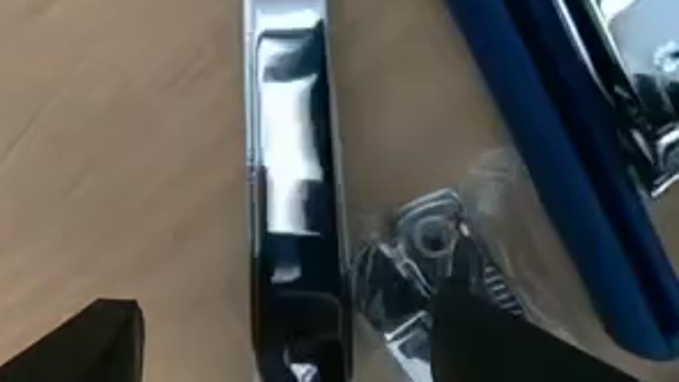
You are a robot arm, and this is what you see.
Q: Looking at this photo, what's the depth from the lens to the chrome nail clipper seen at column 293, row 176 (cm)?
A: about 10.4 centimeters
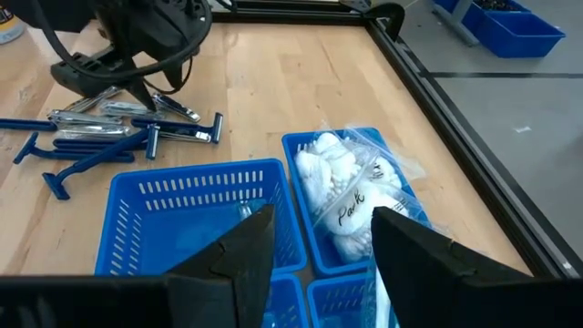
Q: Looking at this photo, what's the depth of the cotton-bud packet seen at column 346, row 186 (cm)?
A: about 26.9 centimeters
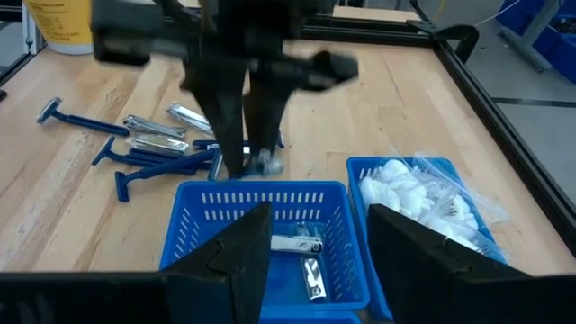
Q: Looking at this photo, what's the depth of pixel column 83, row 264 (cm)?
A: about 26.2 centimeters
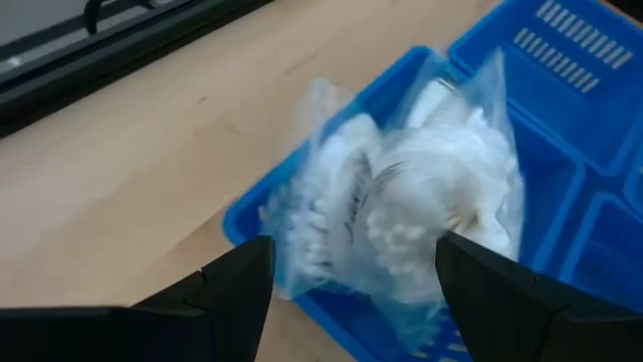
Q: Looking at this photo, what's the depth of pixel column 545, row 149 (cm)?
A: about 17.2 centimeters
